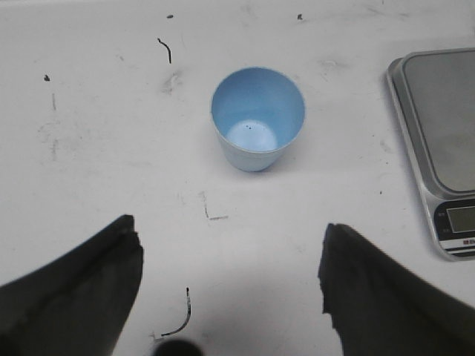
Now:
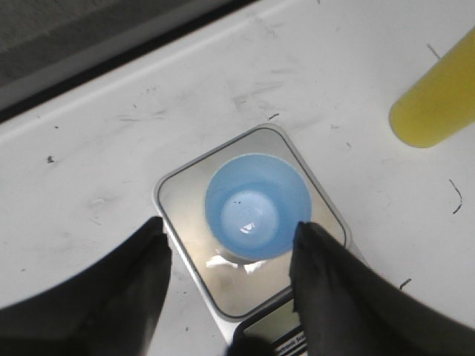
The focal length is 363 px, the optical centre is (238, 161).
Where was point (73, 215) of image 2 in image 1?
[307, 65]
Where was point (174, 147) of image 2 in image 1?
[409, 45]
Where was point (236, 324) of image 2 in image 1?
[439, 200]
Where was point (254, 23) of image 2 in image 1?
out of view
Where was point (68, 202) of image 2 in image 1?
[305, 53]
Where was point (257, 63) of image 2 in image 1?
out of view
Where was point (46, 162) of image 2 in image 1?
[296, 17]
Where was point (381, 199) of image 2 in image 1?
out of view
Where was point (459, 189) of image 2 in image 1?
out of view
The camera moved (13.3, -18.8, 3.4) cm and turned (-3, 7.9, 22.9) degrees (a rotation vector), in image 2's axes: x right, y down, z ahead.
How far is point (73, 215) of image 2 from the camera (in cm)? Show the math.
In image 1: (307, 65)
Lens distortion: small
Without the rotation = (307, 65) rotated by (3, -7.9, -22.9) degrees = (212, 36)
Parallax in y = 36 - 215 = -179 px
Pixels from centre = 36 - 161 = -125 px
Depth = (focal length * move down - pixels from centre * move ahead) / parallax = (363 * (-18.8) - (-125) * 3.4) / (-179) = (-6824.4 - (-425)) / (-179) = -6399.4 / (-179) = 35.8 cm
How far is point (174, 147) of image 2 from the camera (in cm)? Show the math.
In image 1: (409, 45)
Lens distortion: small
Without the rotation = (409, 45) rotated by (3, -7.9, -22.9) degrees = (296, -17)
Parallax in y = -17 - 147 = -164 px
Pixels from centre = -17 - 161 = -178 px
Depth = (focal length * move down - pixels from centre * move ahead) / parallax = (363 * (-18.8) - (-178) * 3.4) / (-164) = (-6824.4 - (-605.2)) / (-164) = -6219.2 / (-164) = 37.9 cm
